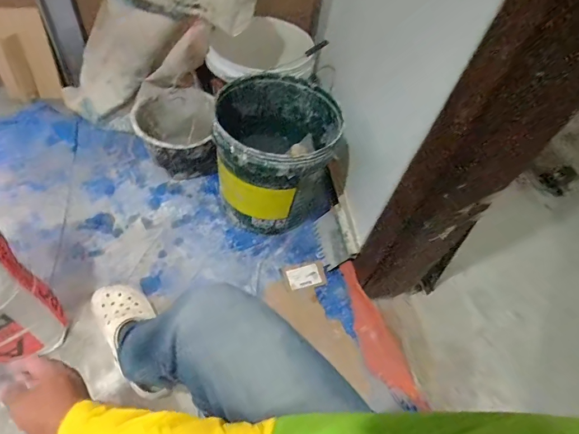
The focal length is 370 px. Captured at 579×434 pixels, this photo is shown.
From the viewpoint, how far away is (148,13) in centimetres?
92.1

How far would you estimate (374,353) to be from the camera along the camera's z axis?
2.916 ft

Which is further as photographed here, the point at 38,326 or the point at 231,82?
the point at 231,82

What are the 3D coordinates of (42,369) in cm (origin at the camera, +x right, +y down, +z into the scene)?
(-30.0, 18.6, 41.4)

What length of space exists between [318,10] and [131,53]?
1.923 ft

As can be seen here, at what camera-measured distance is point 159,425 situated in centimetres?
35.6

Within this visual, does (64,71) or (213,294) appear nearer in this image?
(213,294)

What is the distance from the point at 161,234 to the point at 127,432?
665mm

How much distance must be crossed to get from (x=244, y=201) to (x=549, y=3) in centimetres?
68.3

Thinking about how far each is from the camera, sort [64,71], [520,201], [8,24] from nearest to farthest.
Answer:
[8,24] → [64,71] → [520,201]

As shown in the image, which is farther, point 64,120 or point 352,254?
point 64,120

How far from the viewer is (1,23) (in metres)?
1.06

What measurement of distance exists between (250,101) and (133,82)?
1.311 ft

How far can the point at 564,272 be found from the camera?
5.273 feet

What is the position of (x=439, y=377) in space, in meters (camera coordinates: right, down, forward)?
(0.343, 0.372, 0.887)

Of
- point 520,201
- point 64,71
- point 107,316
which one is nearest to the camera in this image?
point 107,316

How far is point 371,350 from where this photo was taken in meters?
0.89

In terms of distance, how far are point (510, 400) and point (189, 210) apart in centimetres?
91.2

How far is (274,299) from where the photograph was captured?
918 mm

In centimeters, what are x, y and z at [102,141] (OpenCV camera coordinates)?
(-62.7, -25.4, 116.3)

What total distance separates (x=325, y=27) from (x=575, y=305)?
1.51 metres

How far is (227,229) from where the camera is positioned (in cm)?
101.8

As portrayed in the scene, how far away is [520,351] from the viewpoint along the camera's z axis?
39.23 inches
